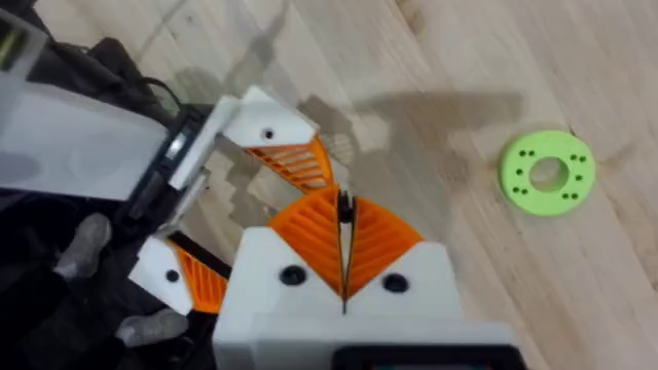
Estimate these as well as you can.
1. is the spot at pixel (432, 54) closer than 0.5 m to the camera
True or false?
True.
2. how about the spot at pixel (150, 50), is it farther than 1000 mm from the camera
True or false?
False.
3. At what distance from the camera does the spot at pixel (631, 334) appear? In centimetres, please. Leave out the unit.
42.3
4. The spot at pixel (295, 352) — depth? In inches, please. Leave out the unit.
4.4
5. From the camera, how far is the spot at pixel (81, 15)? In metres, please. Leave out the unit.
0.440
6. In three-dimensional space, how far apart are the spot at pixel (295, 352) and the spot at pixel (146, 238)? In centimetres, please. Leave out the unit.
21.1
